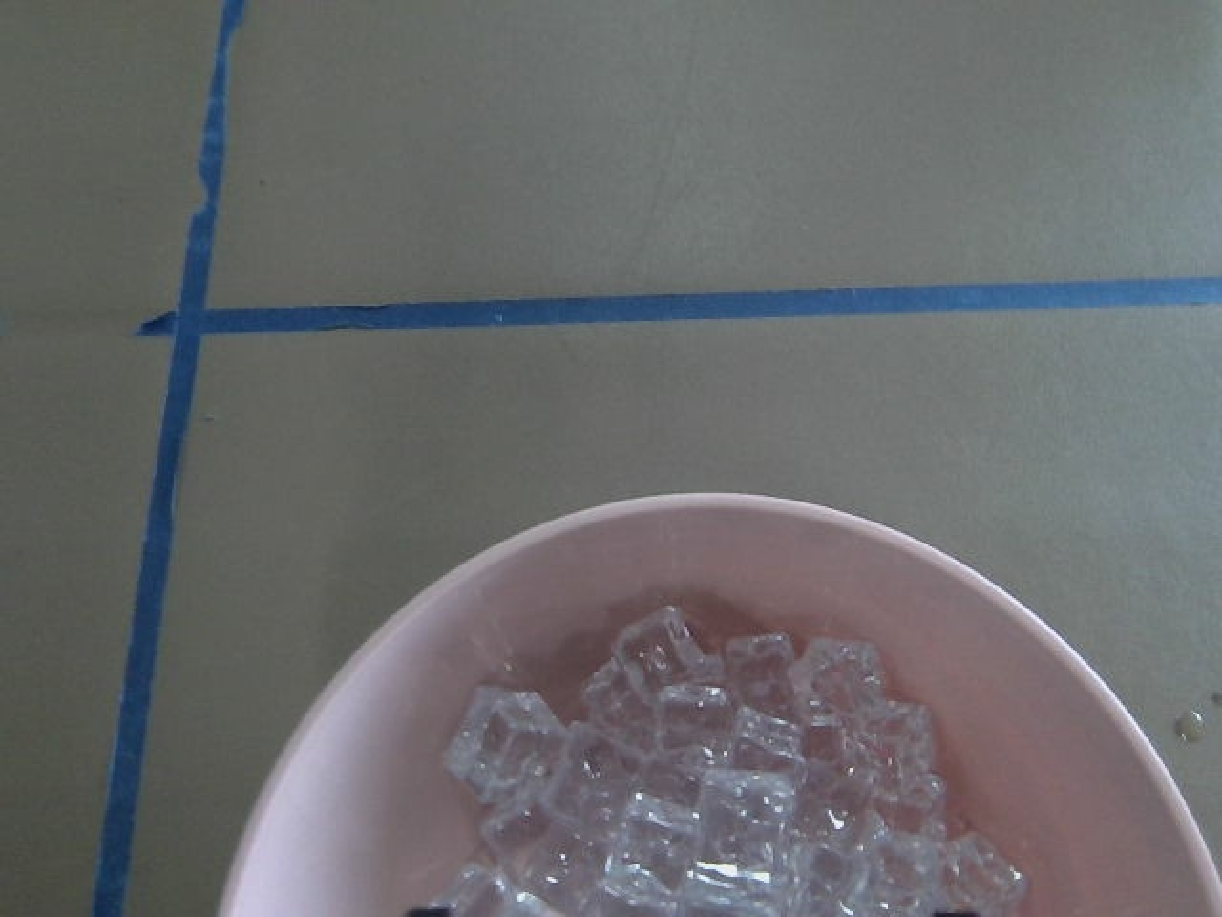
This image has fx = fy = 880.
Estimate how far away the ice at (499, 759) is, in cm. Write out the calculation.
Actual span ≈ 3.2 cm
Edge pixels: (479, 800), (532, 692)
Apparent span = sqrt((532 - 479)^2 + (800 - 692)^2) = 120 px
Depth = focal length * actual span / apparent span = 880 * 3.2 / 120 = 23.5 cm
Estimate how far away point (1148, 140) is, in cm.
33.1
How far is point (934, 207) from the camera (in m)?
0.326
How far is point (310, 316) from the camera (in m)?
0.323
